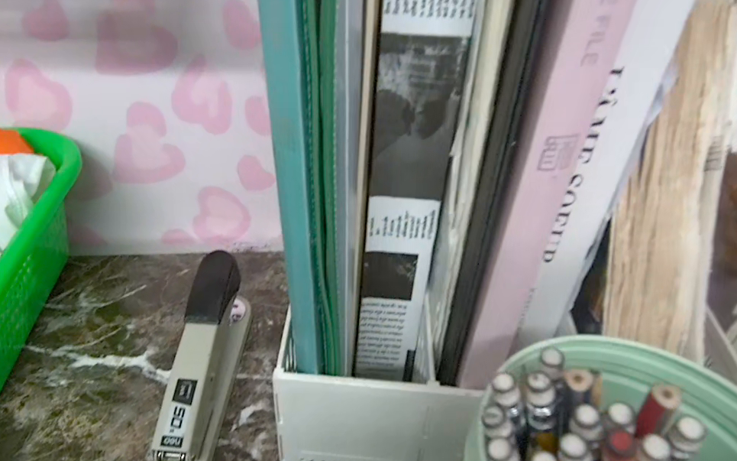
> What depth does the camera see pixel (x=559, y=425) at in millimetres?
Estimated at 149 millimeters.
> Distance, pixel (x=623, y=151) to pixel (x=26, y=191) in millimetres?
382 millimeters
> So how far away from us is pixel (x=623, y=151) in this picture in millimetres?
That's 254 millimeters.
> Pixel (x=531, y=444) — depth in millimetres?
150 millimeters from the camera.
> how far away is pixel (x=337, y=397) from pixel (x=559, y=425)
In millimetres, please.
I'd say 140 millimeters.
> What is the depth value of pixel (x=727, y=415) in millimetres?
196 millimeters or so.
